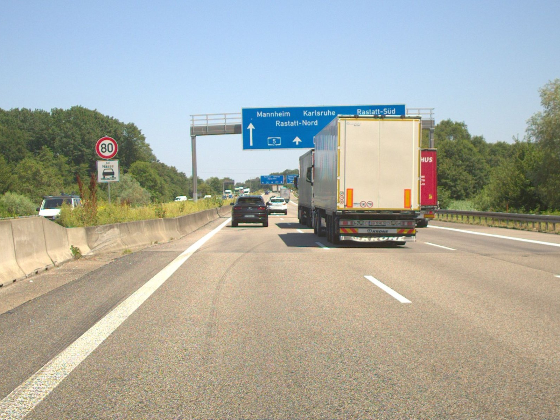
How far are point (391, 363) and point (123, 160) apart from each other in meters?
29.7

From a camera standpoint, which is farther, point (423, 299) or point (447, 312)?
point (423, 299)

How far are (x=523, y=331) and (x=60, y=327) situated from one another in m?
5.43

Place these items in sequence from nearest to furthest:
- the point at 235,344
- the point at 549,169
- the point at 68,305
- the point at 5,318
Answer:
1. the point at 235,344
2. the point at 5,318
3. the point at 68,305
4. the point at 549,169

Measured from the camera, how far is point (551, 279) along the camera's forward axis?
22890mm

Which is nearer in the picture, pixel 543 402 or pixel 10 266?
pixel 543 402

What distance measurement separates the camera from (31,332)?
13.7m

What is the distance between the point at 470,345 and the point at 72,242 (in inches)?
702

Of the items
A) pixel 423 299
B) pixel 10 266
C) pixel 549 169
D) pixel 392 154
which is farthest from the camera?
pixel 549 169

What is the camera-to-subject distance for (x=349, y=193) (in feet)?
115

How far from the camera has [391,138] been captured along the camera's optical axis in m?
35.2

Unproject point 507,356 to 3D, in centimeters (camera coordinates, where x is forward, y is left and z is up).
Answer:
(1179, -223, -142)

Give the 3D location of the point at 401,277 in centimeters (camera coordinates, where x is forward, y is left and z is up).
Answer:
(2313, -234, -129)

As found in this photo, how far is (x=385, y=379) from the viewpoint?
33.6 ft

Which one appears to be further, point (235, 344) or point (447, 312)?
point (447, 312)

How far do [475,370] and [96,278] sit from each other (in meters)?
13.0

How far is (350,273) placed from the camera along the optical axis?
24.3 m

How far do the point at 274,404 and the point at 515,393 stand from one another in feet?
6.63

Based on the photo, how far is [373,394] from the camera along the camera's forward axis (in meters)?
9.47

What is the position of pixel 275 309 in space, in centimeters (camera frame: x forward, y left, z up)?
(1664, 5, -137)

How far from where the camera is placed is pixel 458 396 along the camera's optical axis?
932 cm

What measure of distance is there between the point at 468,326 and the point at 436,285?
6527mm

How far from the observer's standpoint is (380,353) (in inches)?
472
